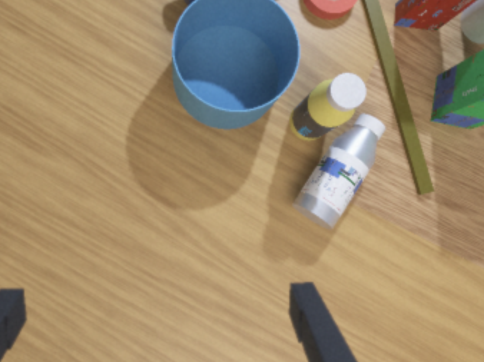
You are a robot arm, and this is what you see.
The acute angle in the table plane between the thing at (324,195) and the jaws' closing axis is 55 degrees.
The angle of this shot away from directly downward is 9 degrees.
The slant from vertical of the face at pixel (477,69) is 0 degrees.
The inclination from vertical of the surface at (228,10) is 1 degree.
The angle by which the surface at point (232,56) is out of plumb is 90 degrees.
